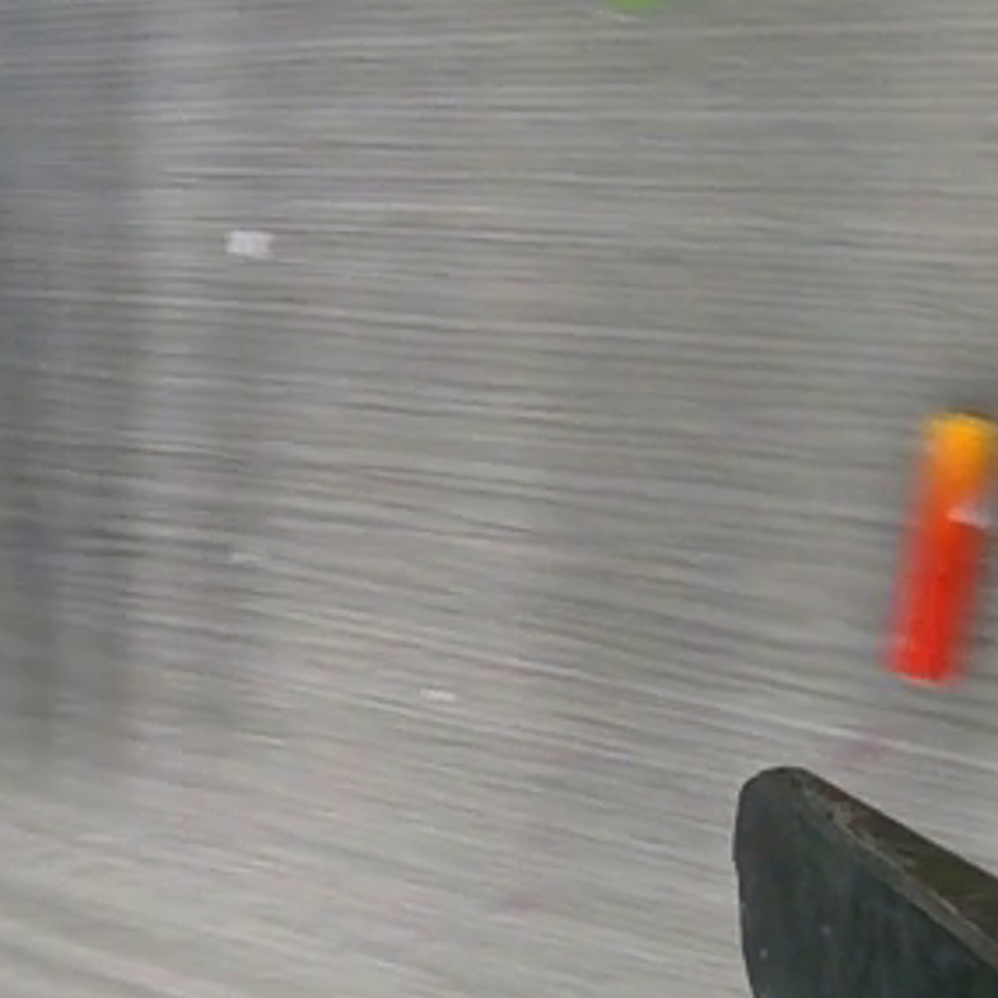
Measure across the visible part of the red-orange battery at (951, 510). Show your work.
True size ≈ 4.3 cm
Edges: (919, 682), (969, 417)
Size in the image = √((969 - 919)² + (682 - 417)²) = 270 px
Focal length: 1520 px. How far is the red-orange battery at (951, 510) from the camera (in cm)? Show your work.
Distance = focal length · true size / size in the image = 1520 · 4.3 / 270 = 24.2 cm
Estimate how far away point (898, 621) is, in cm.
25.3
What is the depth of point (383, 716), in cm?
30.3
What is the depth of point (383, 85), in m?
0.286
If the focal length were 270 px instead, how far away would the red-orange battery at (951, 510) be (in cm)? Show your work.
Distance = focal length · true size / size in the image = 270 · 4.3 / 270 = 4.3 cm
